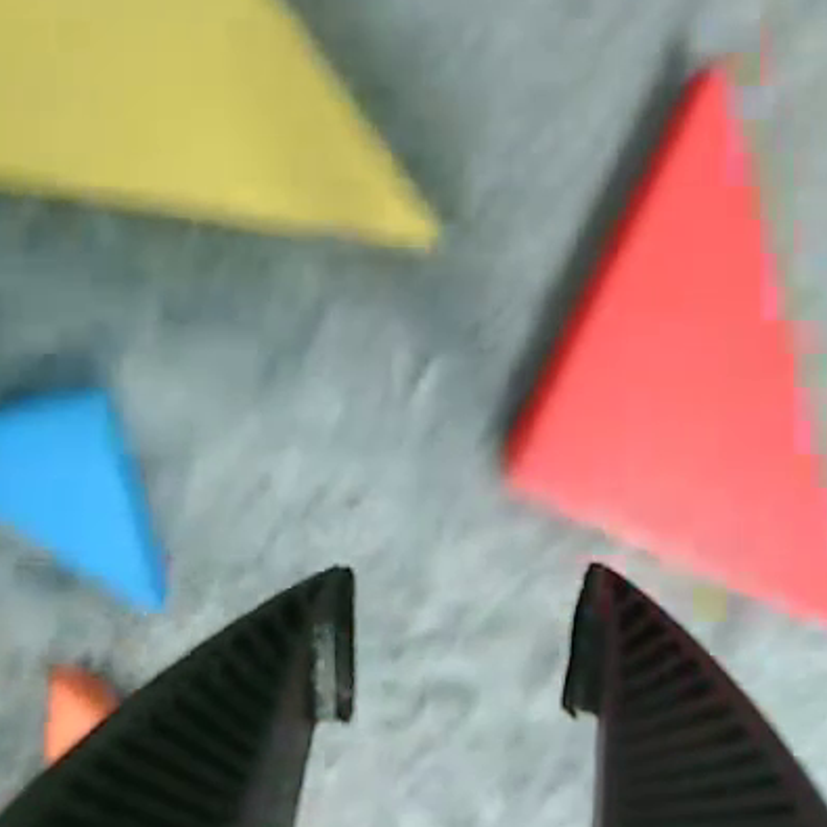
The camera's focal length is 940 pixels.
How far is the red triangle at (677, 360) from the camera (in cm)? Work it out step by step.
Actual span ≈ 4.8 cm
Edge pixels: (508, 399), (796, 334)
Apparent span = √((796 − 508)² + (399 − 334)²) = 295 px
Distance from the camera = focal length × actual span ÷ apparent span = 940 × 4.8 ÷ 295 = 15.3 cm
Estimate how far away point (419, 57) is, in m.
0.145
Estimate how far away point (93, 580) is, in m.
0.157
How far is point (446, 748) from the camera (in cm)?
16.9
